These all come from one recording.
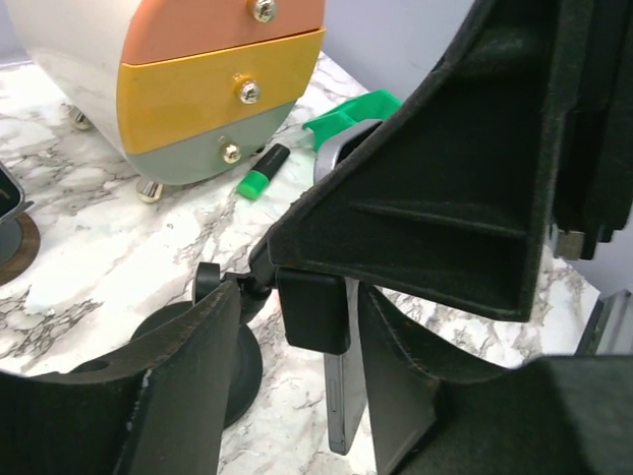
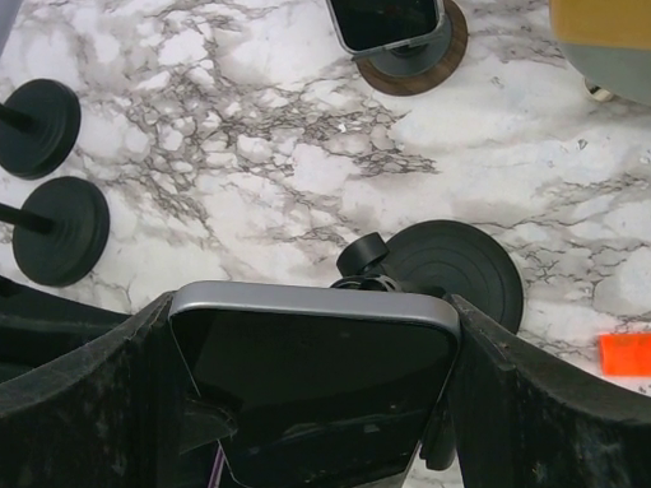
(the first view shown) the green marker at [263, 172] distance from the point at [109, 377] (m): 0.431
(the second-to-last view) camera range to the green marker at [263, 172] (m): 0.481
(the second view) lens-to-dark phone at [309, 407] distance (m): 0.144
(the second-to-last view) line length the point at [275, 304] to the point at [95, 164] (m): 0.247
